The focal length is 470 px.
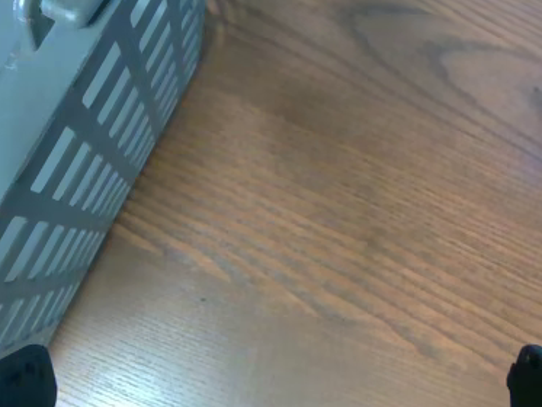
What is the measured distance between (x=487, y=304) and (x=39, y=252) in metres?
0.343

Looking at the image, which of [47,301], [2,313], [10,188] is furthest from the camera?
[47,301]

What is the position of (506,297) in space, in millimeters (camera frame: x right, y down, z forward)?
(199, 79, 393)

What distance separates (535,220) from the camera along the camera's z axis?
405mm

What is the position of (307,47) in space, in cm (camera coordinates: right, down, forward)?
(3.2, -13.6, 41.2)

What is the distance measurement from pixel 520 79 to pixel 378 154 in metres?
0.154

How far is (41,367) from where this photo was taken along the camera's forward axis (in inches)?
3.72

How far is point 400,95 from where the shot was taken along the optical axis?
0.412 m

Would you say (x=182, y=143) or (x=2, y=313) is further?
(x=182, y=143)

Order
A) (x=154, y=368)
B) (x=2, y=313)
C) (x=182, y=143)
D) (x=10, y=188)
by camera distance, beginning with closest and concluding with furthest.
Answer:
(x=10, y=188), (x=2, y=313), (x=154, y=368), (x=182, y=143)

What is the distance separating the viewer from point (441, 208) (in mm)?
400

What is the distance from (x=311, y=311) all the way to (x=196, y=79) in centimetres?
21.6

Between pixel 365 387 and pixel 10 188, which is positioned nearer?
pixel 10 188

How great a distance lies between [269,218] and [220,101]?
10.8cm

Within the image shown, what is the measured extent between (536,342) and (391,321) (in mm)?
127

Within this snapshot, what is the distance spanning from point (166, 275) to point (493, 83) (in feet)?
1.085

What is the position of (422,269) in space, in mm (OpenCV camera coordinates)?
(126, 55, 391)

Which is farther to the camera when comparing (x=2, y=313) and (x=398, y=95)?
(x=398, y=95)

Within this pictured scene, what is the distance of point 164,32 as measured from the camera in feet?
0.799

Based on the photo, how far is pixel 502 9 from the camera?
43.2 centimetres

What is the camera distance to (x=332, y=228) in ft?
1.282

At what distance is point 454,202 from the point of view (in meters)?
0.402

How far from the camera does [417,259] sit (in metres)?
0.392
